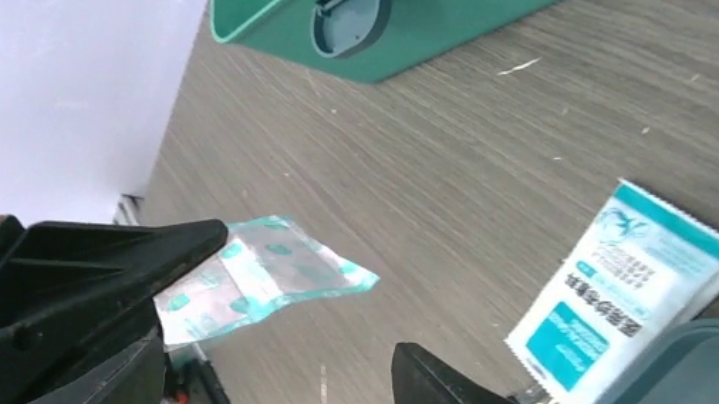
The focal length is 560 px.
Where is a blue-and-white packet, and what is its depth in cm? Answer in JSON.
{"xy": [648, 265], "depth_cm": 24.5}
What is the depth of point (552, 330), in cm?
28.0
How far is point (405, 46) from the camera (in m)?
0.34
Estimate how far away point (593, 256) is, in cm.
26.7
